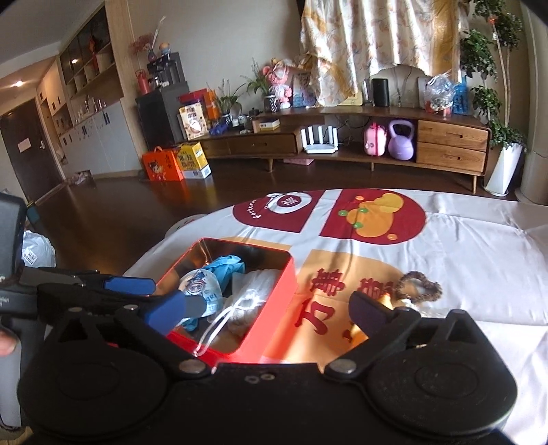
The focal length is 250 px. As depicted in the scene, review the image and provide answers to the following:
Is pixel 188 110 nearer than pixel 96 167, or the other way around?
pixel 188 110

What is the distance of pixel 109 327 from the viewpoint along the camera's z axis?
0.073m

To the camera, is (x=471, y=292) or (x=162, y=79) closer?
(x=471, y=292)

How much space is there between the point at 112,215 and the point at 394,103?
252.3cm

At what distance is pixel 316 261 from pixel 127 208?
7.005 feet

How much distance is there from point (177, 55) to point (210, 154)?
3.672ft

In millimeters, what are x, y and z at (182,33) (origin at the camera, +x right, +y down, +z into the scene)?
(-815, -1902, 1769)

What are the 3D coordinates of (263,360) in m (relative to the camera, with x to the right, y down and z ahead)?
(-0.007, 0.163, 0.298)

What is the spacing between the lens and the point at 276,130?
1.775 metres

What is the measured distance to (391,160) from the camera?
1.494 m

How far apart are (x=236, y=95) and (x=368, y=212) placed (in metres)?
1.960

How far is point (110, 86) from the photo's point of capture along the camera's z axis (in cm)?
231.2

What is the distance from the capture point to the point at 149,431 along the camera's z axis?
0.111ft

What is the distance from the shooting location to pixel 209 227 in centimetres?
58.9

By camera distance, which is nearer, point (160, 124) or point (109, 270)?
point (109, 270)

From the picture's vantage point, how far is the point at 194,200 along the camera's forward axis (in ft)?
6.179

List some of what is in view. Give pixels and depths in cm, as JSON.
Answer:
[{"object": "counter", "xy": [480, 253], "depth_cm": 35.4}, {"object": "brown hair scrunchie", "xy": [420, 282], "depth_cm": 34.2}]

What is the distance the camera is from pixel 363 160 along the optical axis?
1597 millimetres
